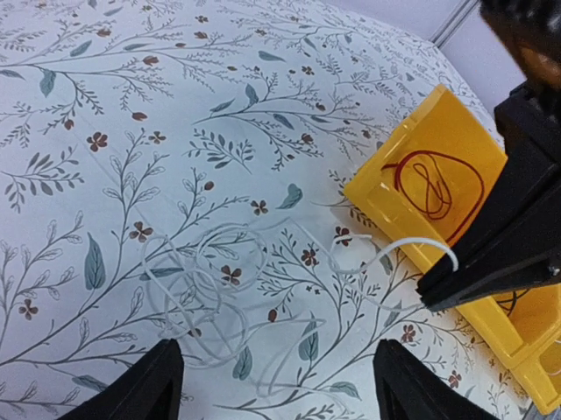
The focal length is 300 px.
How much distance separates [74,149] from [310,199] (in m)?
0.18

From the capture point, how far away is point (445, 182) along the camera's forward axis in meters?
0.31

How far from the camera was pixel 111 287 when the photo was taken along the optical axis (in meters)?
0.15

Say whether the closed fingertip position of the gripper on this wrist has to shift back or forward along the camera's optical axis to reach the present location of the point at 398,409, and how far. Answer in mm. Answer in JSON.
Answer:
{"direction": "back", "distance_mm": 19}

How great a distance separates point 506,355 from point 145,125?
14.44 inches

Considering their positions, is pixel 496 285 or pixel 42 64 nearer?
pixel 496 285

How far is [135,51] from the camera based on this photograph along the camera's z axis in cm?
24.0

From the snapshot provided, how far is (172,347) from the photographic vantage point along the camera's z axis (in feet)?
0.29

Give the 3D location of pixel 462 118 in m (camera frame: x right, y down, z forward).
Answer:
(0.195, -0.092, 0.266)

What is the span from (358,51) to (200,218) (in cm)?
36.0

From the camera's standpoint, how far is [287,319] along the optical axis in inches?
7.09

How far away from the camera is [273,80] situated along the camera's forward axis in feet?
0.94

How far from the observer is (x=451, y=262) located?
4.17 inches

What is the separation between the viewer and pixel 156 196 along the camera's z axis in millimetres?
186

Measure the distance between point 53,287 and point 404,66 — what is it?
54.3 centimetres

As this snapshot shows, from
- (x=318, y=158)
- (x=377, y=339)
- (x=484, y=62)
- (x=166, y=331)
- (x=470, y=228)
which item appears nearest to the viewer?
(x=470, y=228)

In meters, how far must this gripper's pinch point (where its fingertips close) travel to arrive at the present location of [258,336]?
0.08

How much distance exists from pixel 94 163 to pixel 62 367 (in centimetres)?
13.4

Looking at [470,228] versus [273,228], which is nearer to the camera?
[470,228]

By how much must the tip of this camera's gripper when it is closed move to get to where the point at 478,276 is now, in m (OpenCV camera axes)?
(0.078, -0.024, 0.003)

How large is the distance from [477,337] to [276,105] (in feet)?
0.99

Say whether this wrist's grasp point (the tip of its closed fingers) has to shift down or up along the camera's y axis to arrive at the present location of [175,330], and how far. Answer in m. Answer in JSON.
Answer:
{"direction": "down", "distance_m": 0.019}

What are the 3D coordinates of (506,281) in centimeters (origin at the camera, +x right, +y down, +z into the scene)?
(10.4, 3.5, 10.6)

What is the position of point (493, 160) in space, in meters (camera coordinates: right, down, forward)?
(0.235, -0.049, 0.266)

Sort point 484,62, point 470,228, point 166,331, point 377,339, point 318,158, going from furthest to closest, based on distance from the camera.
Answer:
point 484,62
point 318,158
point 377,339
point 166,331
point 470,228

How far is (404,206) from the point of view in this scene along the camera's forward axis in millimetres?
204

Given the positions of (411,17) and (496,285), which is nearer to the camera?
(496,285)
